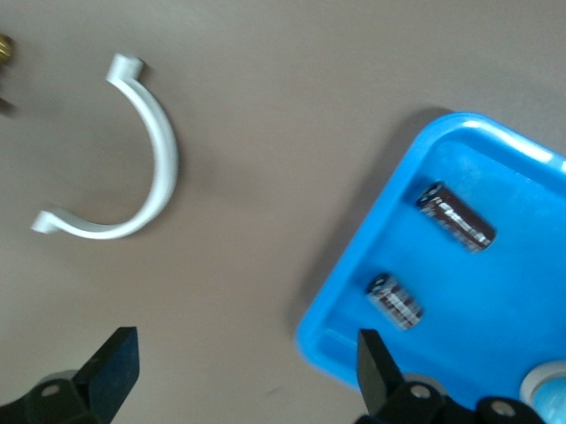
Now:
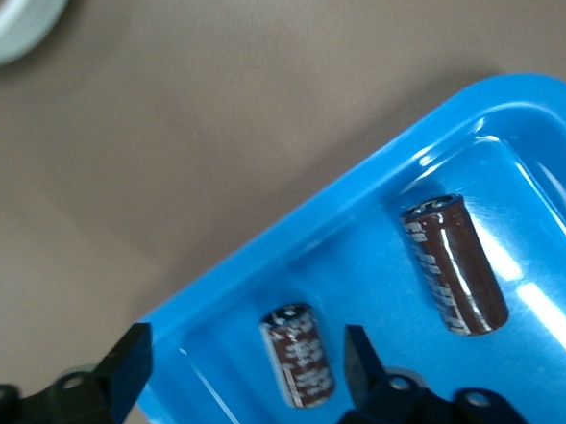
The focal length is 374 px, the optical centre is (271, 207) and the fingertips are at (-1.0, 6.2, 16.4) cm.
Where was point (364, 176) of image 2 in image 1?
[388, 197]
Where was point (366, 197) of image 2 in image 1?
[394, 206]
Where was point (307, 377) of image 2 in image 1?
[405, 311]
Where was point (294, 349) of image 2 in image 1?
[391, 300]
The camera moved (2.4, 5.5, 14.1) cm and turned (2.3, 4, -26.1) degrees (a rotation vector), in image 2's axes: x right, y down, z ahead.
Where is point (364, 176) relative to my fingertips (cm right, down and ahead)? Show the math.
Same point in image 1: (388, 197)
Lens distortion: small
Corrected for the turn = (388, 197) rotated by (-2.3, -4, 26.1) degrees = (350, 257)
Parallax in y = 257 - 176 = 81 px
Pixels from centre = 257 - 207 = 50 px
Depth = (focal length × move down - pixels from centre × move ahead) / parallax = (374 × 5.5 - 50 × 14.1) / 81 = (2057 - 705) / 81 = 1352 / 81 = 16.7 cm
Right of the camera = (x - centre x) × depth / focal length = (364 - 271) × 16.7 / 374 = 4.2 cm
Down from the camera = (y - centre y) × depth / focal length = (176 - 207) × 16.7 / 374 = -1.4 cm
Offset = (right, down, depth) - fingertips = (4.2, -1.4, 16.7) - (-1.0, 6.2, 16.4) = (5.2, -7.6, 0.3) cm
Between the fingers? no
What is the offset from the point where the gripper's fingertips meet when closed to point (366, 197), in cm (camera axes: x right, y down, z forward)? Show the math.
Same point in image 1: (394, 206)
Lens distortion: small
Corrected for the turn = (394, 206) rotated by (-2.3, -4, 26.1) degrees = (352, 268)
Parallax in y = 268 - 197 = 71 px
Pixels from centre = 268 - 207 = 61 px
Depth = (focal length × move down - pixels from centre × move ahead) / parallax = (374 × 5.5 - 61 × 14.1) / 71 = (2057 - 860.1) / 71 = 1196.9 / 71 = 16.9 cm
Right of the camera = (x - centre x) × depth / focal length = (366 - 271) × 16.9 / 374 = 4.3 cm
Down from the camera = (y - centre y) × depth / focal length = (197 - 207) × 16.9 / 374 = -0.5 cm
Offset = (right, down, depth) - fingertips = (4.3, -0.5, 16.9) - (-1.0, 6.2, 16.4) = (5.3, -6.7, 0.5) cm
Between the fingers? no
